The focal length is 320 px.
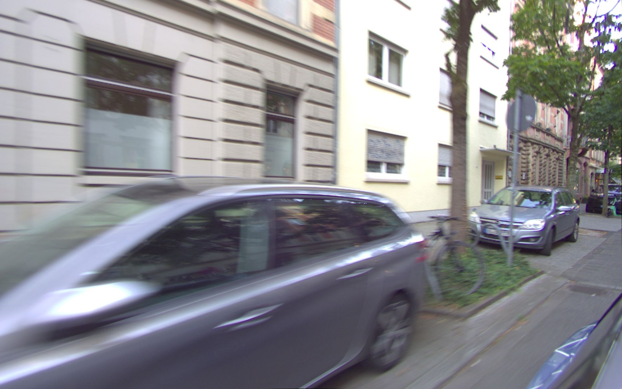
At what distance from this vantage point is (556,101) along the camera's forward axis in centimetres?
1069

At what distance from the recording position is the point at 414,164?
36.4 ft

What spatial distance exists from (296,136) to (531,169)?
58.3 ft

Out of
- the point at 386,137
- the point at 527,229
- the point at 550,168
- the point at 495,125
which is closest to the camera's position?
the point at 527,229

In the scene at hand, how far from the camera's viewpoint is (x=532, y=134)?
18992mm

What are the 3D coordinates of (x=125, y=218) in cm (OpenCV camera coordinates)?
(-89, 13, 158)

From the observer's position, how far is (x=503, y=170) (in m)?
16.8

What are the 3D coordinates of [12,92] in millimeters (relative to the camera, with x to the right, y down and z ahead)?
(-4027, -1295, 4396)

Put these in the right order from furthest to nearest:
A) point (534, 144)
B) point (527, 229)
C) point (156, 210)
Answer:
point (534, 144) → point (527, 229) → point (156, 210)

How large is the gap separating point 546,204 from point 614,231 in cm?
453

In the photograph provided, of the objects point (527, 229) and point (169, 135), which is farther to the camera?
point (527, 229)

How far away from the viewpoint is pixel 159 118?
6050 millimetres

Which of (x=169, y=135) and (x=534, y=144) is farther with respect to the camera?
(x=534, y=144)

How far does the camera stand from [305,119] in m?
7.68

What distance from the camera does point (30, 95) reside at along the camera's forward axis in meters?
4.52

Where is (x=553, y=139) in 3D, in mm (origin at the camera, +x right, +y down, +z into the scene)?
(17172, -3403, 22386)

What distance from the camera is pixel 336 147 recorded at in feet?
27.7

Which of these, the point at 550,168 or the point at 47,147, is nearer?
the point at 47,147

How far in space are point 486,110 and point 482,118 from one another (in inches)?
37.7

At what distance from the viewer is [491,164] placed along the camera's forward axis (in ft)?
54.5

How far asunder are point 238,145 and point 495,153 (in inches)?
556

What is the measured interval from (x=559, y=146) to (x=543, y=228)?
21067mm

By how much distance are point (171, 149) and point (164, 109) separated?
889 mm
